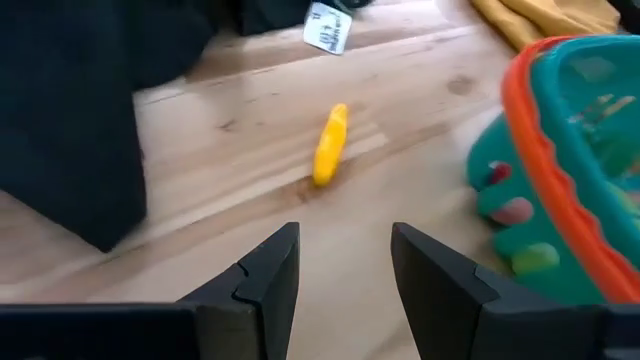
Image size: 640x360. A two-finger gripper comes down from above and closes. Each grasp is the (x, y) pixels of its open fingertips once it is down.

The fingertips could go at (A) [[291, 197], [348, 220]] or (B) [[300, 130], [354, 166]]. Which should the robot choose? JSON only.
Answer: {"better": "B", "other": "misses"}

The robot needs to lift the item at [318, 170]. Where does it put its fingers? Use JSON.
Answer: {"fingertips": [[304, 134], [354, 157]]}

